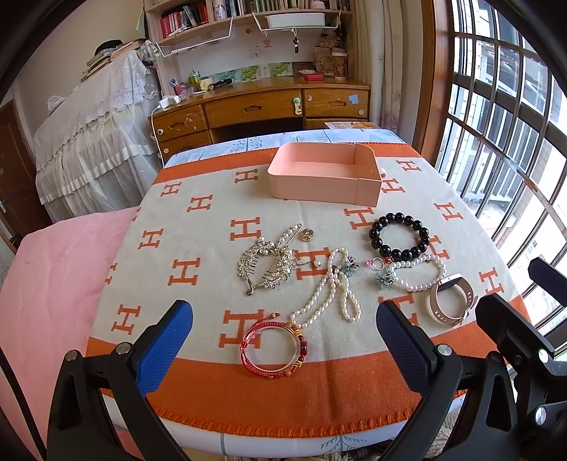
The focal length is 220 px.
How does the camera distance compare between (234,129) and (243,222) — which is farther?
(234,129)

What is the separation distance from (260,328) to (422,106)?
1.007m

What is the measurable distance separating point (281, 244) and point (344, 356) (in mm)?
164

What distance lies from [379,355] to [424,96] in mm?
969

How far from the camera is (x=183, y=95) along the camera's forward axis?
104.8cm

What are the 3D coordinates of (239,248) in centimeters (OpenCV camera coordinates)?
(-5.9, 1.1, 29.4)

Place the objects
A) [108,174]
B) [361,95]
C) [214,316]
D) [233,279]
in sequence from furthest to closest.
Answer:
[108,174], [361,95], [233,279], [214,316]

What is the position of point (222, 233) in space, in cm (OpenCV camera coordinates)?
(-9.0, -1.1, 31.8)

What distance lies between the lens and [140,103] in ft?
2.960

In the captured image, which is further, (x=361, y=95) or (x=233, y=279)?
(x=361, y=95)

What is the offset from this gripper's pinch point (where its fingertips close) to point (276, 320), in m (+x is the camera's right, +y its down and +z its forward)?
(-0.005, 0.050, 0.091)

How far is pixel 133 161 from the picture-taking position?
38.76 inches

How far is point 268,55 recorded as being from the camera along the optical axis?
1.075 metres

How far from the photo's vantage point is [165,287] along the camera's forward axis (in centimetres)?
26.2

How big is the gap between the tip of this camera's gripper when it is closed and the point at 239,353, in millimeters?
115

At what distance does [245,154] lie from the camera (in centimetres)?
48.4

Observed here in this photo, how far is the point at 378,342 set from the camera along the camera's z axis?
19.0 centimetres

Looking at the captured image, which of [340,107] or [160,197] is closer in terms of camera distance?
[160,197]

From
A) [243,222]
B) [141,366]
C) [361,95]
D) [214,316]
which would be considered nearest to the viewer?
[141,366]

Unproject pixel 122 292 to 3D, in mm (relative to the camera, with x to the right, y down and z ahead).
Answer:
(-244, 79, 260)

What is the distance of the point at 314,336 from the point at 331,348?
22mm

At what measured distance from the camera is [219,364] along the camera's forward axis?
19.3 cm

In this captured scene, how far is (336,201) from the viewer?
33.3 cm

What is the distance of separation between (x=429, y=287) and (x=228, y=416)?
0.865 feet

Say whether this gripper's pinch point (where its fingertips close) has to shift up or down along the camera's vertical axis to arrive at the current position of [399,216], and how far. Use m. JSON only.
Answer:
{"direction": "up", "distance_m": 0.071}

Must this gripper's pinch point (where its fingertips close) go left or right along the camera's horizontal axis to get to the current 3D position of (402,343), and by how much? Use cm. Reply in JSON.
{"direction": "right", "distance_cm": 5.2}

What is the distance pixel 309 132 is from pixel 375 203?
1.109ft
